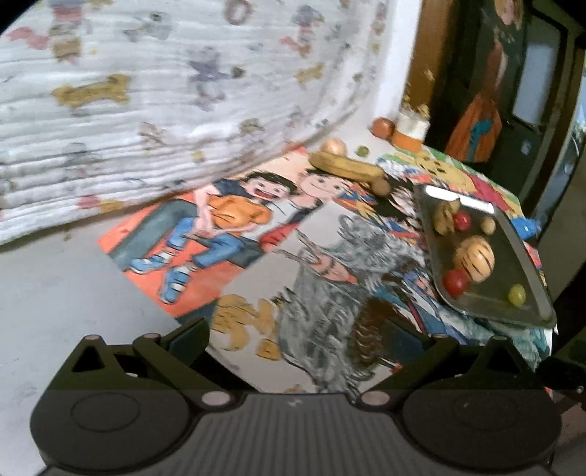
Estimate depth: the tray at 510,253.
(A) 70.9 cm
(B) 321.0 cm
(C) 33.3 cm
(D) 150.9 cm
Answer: C
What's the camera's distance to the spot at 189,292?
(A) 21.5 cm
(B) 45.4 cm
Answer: A
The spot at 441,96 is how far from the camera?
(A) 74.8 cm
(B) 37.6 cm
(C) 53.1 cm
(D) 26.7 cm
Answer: A
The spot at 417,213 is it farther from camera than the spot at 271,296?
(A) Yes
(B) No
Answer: A
